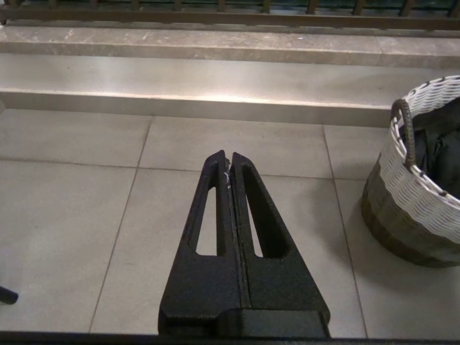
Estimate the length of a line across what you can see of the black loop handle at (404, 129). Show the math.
Physical size ≈ 12.0 cm
Endpoints: (396, 100), (414, 164)
Size in pixels = sqrt((414 - 396)^2 + (164 - 100)^2) = 66 px
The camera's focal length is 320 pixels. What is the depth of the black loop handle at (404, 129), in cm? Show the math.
Distance from the camera = focal length * physical size / size in pixels = 320 * 12.0 / 66 = 58.2 cm
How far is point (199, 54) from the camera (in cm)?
91.0
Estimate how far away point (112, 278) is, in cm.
75.9
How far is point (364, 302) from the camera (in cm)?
71.4
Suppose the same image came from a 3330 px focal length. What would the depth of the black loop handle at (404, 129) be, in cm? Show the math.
Distance from the camera = focal length * physical size / size in pixels = 3330 * 12.0 / 66 = 605.5 cm
